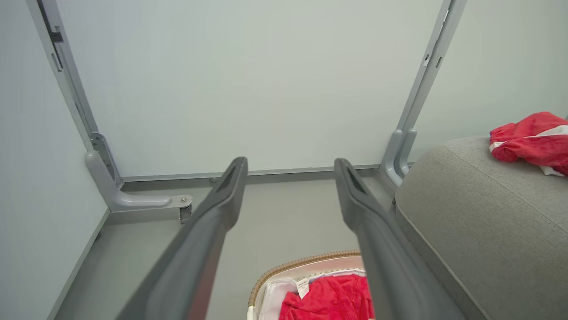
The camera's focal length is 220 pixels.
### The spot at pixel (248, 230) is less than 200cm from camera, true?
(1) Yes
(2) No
1

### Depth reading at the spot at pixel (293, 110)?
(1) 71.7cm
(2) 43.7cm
1

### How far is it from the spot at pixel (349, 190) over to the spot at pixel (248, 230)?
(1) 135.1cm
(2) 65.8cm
2

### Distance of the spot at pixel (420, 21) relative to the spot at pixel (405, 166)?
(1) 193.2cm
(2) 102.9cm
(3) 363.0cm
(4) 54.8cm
4

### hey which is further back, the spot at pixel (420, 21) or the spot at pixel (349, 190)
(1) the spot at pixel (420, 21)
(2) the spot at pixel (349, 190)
1

